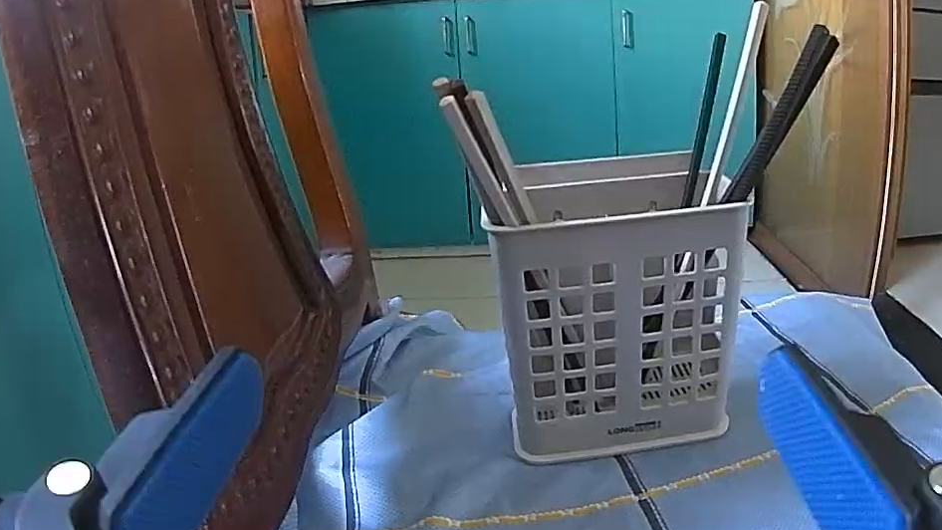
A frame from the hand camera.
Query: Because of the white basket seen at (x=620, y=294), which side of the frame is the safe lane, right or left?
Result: left
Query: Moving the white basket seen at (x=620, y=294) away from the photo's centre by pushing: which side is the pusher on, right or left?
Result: left
